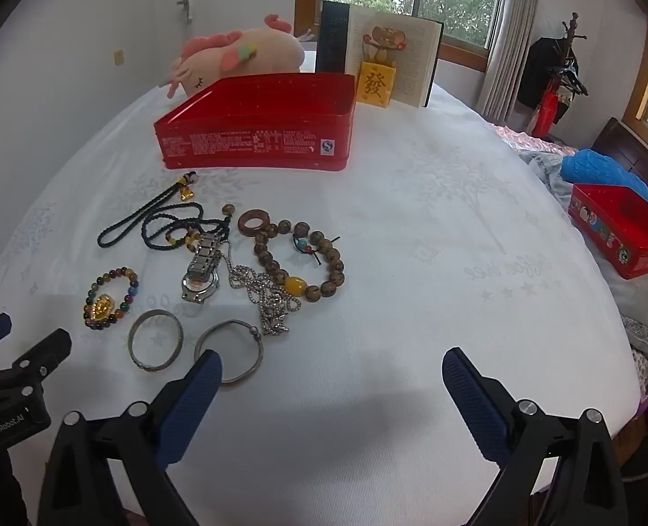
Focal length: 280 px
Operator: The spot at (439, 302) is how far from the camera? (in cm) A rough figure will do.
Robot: ~19 centimeters
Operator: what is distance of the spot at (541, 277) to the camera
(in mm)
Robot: ~212 millimeters
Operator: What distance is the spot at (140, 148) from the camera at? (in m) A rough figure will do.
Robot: ~0.36 meters
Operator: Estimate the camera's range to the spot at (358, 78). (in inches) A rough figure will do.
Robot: ~18 inches
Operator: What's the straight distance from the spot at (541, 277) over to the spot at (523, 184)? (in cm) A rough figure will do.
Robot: ~19 centimeters
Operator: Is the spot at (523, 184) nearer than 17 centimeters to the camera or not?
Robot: no
